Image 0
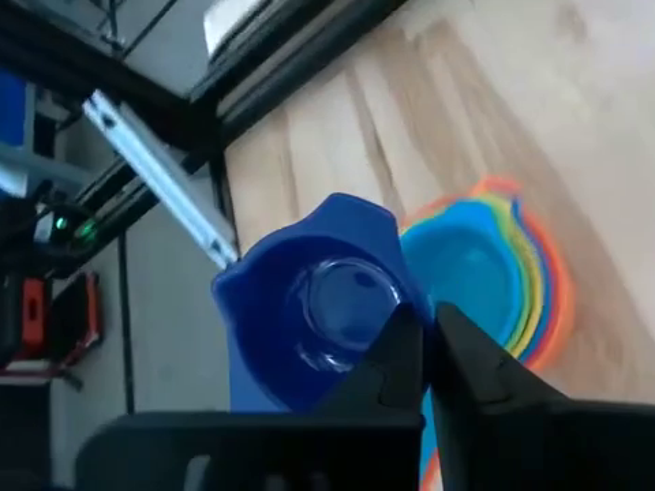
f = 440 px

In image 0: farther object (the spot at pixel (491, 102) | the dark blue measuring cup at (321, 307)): The spot at pixel (491, 102)
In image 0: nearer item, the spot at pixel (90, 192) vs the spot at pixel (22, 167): The spot at pixel (90, 192)
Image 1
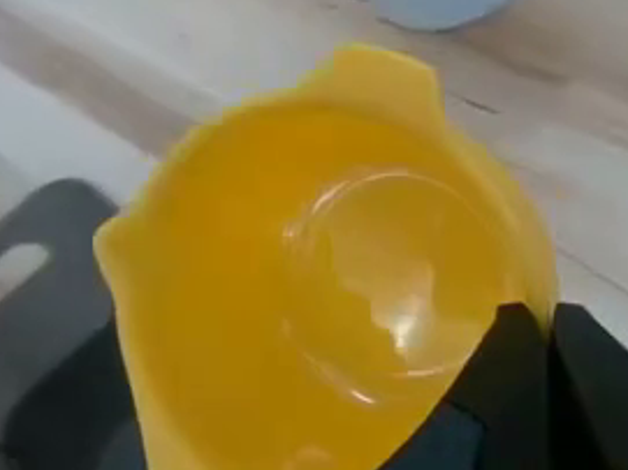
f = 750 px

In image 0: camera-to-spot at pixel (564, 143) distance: 0.216 m
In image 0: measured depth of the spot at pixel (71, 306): 2.194 m
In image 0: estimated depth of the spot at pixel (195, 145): 0.391 m
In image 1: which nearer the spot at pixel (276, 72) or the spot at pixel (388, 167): The spot at pixel (388, 167)
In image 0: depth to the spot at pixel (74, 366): 2.183 m
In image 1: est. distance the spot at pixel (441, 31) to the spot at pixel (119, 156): 0.186 m
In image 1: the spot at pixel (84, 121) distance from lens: 0.452 m
